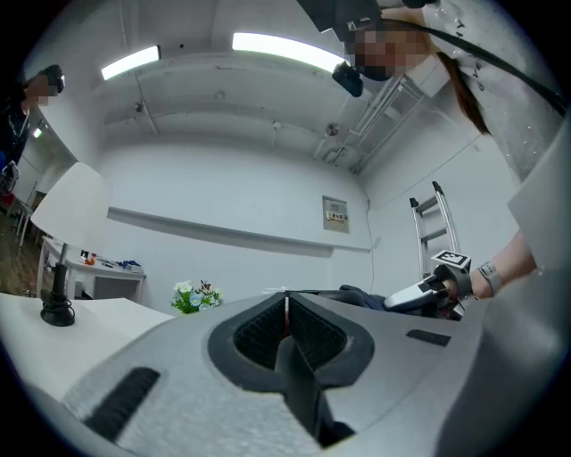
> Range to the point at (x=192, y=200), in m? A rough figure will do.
Roughly 1.6 meters.
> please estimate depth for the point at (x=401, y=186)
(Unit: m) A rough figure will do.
Roughly 1.7 meters.
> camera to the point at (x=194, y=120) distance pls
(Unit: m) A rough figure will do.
Roughly 1.7 meters.
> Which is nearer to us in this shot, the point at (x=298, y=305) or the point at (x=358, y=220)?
The point at (x=298, y=305).
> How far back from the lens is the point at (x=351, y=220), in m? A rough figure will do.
Roughly 2.1 meters.
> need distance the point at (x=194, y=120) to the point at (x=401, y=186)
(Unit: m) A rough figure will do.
Roughly 3.6 meters.
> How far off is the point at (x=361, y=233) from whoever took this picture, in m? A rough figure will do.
Roughly 2.1 meters.
